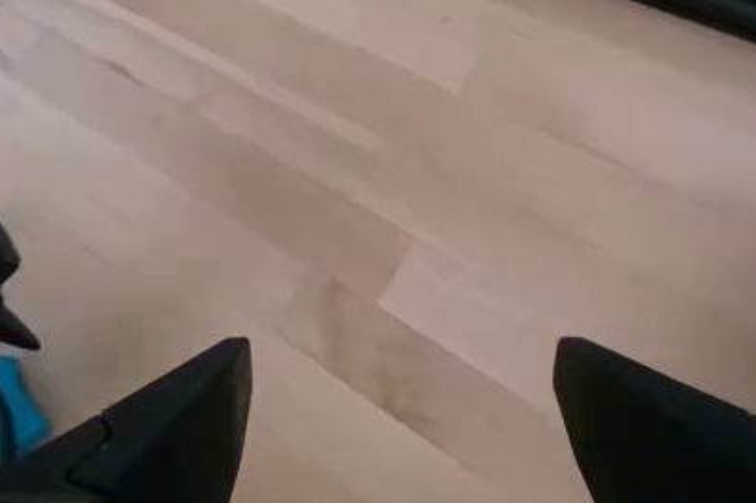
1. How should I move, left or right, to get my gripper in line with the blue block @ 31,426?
left
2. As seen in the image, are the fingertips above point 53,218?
no
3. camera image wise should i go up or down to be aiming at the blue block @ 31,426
down
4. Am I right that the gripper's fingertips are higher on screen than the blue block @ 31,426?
yes
